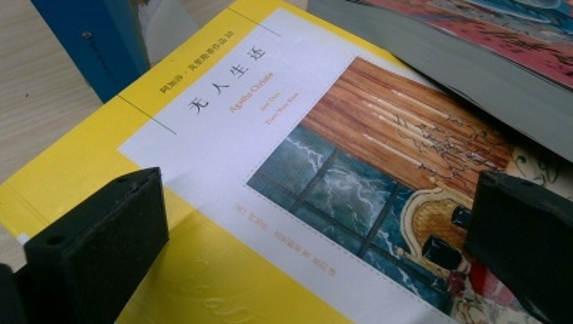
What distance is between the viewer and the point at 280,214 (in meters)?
0.102

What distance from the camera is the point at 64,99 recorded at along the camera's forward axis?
0.636 ft

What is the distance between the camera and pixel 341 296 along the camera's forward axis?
9.1 cm

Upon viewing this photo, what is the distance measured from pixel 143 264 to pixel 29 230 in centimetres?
4.1

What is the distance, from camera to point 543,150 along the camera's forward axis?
10.3 cm

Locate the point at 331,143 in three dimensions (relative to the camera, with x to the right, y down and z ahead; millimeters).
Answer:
(17, -7, 116)

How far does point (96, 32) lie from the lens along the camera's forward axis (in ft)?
0.505

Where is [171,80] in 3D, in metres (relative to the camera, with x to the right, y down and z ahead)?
(-0.048, -0.034, 0.128)

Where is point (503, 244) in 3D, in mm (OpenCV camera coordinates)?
(54, 20, 75)

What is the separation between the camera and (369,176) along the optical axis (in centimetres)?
10.9

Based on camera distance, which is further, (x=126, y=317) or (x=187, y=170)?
(x=187, y=170)

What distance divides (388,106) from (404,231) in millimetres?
52

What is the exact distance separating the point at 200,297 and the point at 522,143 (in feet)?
0.392

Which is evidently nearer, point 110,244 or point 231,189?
point 110,244

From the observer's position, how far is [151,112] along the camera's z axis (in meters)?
0.120

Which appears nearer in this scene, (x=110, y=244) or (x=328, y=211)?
(x=110, y=244)

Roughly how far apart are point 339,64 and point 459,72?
0.157 ft

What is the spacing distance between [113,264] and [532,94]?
13.8 centimetres

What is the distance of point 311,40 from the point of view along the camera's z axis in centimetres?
14.3

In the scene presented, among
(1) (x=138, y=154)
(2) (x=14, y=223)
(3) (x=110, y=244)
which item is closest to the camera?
(3) (x=110, y=244)

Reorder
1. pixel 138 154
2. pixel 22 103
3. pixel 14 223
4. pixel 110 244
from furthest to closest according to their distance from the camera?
1. pixel 22 103
2. pixel 138 154
3. pixel 14 223
4. pixel 110 244

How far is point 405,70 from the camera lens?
0.135 m
